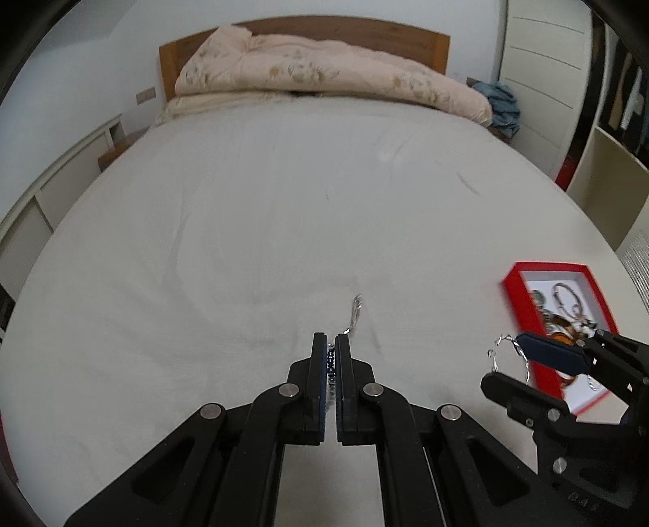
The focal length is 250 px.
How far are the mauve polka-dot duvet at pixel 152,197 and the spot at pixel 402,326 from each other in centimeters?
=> Not visible.
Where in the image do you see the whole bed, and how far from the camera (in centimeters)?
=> 243,211, 36.0 centimeters
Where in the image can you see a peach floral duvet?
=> 324,77
